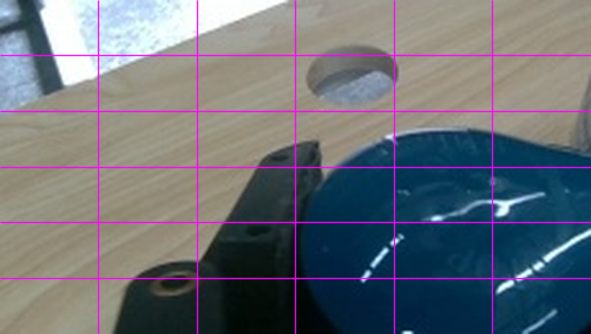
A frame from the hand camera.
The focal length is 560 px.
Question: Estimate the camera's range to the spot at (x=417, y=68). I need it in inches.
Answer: 11.9

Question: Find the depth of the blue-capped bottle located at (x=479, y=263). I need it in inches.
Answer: 2.6

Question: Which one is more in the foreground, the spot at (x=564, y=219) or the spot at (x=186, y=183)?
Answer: spot at (x=564, y=219)

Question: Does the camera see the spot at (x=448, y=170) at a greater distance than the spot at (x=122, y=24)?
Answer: No.

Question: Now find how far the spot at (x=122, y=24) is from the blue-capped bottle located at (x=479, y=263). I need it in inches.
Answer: 59.2

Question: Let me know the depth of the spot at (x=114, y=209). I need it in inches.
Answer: 10.7

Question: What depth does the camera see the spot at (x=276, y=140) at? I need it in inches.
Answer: 11.1

